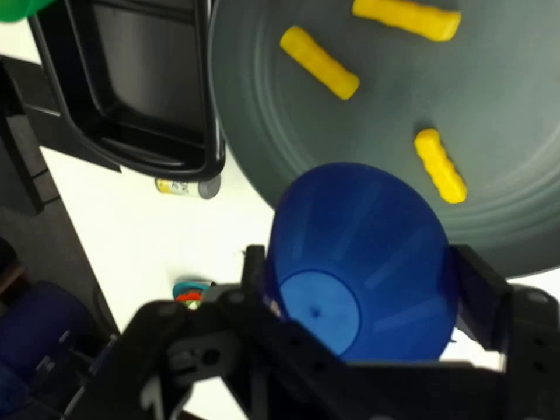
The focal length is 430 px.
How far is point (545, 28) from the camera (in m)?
0.206
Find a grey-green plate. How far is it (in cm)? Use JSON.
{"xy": [527, 89], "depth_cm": 22.7}
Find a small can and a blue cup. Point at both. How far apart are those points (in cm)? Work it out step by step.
Small can: at (205, 188), depth ≈ 35.8 cm
Blue cup: at (361, 272), depth ≈ 14.4 cm
Gap across the image ≈ 9.5 cm
Depth gap = 35.8 - 14.4 = 21.4 cm
Distance = √(gap across the image² + depth gap²) = √(9.5² + 21.4²) = 23.4 cm
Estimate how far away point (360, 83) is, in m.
0.259
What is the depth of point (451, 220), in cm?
29.6
